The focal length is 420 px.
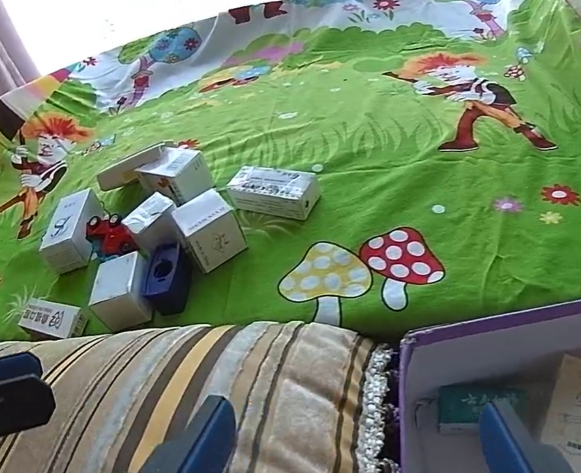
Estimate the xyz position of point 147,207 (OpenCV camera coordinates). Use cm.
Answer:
(-11.9, -2.6, 33.6)

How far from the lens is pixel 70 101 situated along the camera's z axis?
0.65m

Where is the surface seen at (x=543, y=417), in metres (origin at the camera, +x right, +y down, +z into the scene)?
(0.173, 0.123, 0.231)

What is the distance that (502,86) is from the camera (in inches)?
17.29

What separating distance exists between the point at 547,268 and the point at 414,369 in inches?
4.58

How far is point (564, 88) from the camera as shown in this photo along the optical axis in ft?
1.23

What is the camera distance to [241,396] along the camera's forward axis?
0.18m

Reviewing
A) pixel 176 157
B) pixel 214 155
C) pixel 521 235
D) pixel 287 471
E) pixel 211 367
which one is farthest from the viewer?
pixel 214 155

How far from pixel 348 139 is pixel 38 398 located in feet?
1.16

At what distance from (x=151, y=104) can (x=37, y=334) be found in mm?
436

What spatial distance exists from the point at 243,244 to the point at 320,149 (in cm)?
13.5

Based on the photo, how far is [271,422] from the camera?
0.17 meters

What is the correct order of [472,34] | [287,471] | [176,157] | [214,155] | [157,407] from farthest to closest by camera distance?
[472,34] > [214,155] > [176,157] > [157,407] > [287,471]

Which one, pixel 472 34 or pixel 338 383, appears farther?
pixel 472 34

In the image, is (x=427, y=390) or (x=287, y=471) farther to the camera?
(x=427, y=390)

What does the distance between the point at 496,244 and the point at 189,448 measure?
25.7 cm

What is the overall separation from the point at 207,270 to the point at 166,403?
155 mm

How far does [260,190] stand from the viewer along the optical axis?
341mm

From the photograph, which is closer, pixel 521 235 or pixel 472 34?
pixel 521 235

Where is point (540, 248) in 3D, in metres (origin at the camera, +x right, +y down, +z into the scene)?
(0.176, 0.004, 0.261)

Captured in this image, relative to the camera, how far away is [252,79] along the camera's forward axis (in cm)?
59.3

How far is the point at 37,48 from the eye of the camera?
0.77 metres

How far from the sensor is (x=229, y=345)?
21.9 centimetres
